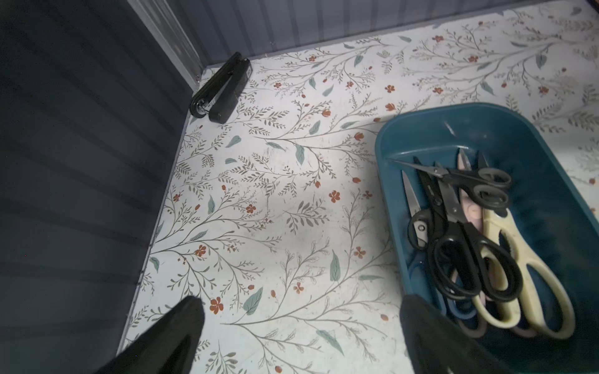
the black stapler-like bar at pixel (215, 99) or the dark-blue-handled scissors at pixel (485, 183) farther away: The black stapler-like bar
the black stapler-like bar at pixel (215, 99) longest visible dimension: 14.1 centimeters
camera range to the cream-handled scissors at pixel (498, 225): 23.3 centimeters
